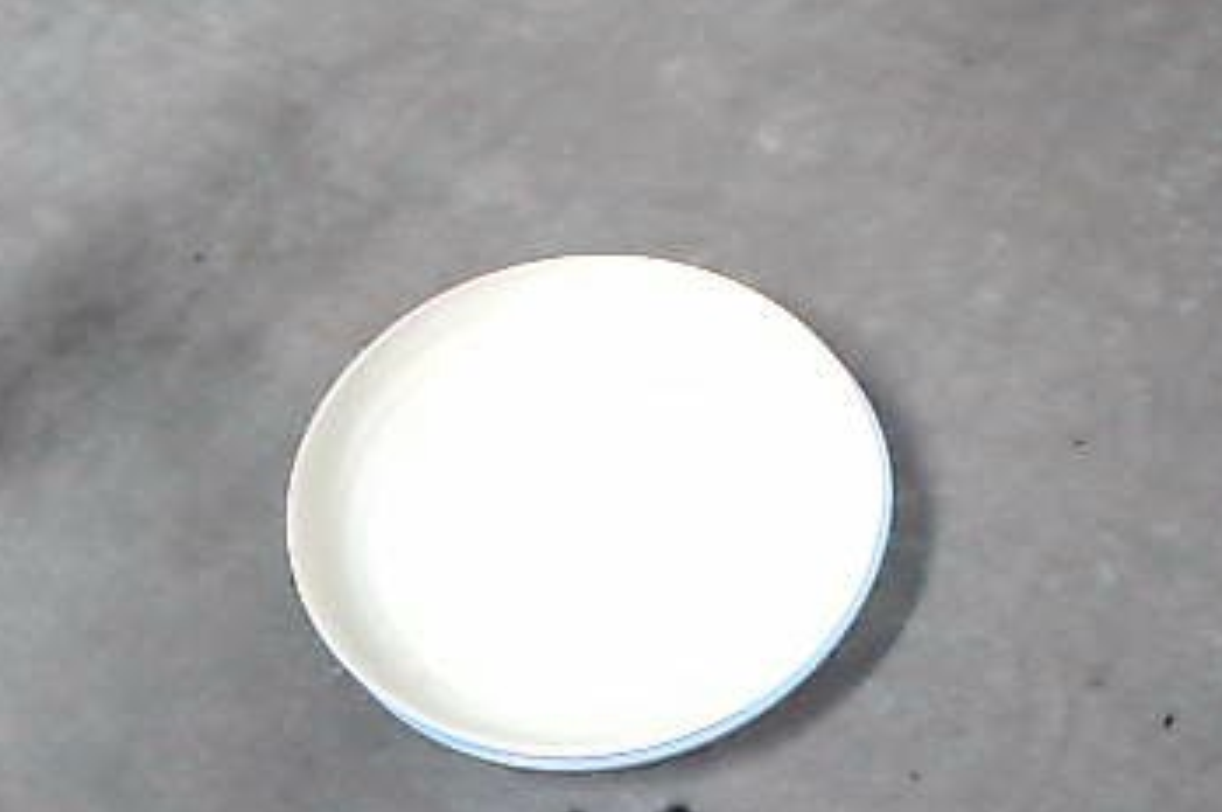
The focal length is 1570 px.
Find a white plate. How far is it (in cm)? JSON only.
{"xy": [596, 491], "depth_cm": 55.4}
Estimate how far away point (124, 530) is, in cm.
59.7
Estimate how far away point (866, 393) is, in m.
0.57
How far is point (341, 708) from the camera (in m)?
0.54
